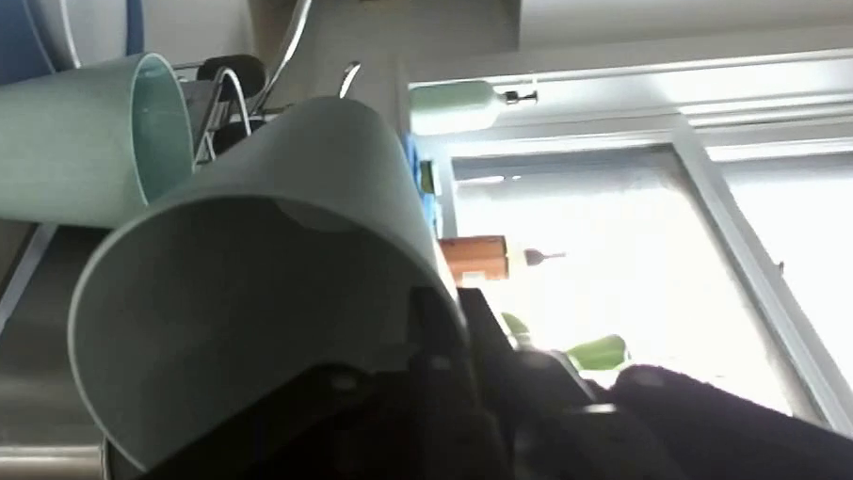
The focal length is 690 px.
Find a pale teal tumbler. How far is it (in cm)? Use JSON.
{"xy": [57, 149], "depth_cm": 31.3}
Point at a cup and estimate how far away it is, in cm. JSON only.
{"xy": [246, 287], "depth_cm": 21.6}
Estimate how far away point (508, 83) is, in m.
1.21
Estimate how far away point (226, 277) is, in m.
0.21
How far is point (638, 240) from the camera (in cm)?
107.5
